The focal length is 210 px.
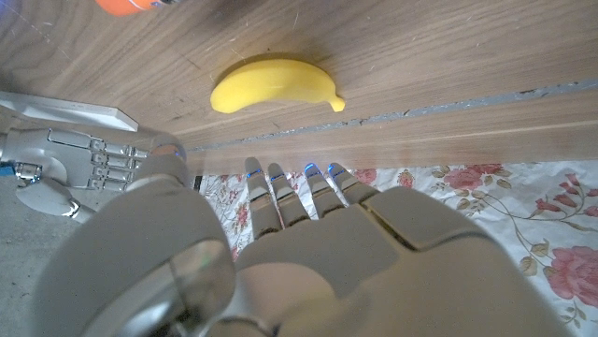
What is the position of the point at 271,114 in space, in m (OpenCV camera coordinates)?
(-0.035, -0.082, 0.319)

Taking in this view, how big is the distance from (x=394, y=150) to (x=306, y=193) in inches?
11.27

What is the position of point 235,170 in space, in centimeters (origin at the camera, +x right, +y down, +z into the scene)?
(-20.6, -0.8, 73.9)

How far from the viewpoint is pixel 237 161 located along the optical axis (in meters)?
0.61

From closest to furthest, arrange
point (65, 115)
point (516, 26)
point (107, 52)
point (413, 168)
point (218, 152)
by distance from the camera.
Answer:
point (516, 26) < point (107, 52) < point (65, 115) < point (413, 168) < point (218, 152)

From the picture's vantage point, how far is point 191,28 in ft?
0.60

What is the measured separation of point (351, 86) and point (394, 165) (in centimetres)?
31.5

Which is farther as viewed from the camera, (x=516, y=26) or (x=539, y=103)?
(x=539, y=103)

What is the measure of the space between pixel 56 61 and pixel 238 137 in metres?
0.25

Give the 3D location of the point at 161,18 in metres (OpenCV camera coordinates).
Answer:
(-0.113, -0.121, 0.177)

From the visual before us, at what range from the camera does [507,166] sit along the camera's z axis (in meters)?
0.41

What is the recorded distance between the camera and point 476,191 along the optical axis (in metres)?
0.41

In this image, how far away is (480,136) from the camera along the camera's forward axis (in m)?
0.31

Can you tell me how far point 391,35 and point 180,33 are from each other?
0.603 feet

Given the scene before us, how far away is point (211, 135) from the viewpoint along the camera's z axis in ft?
1.40

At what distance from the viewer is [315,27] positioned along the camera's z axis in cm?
17.0

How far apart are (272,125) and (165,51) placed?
0.582 feet

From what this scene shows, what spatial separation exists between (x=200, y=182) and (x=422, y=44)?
979 mm

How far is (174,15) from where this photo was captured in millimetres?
173

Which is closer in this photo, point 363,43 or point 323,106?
point 363,43

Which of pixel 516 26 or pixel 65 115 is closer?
pixel 516 26

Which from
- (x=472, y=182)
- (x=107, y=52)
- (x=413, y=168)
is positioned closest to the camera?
(x=107, y=52)

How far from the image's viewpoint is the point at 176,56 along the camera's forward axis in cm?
21.9
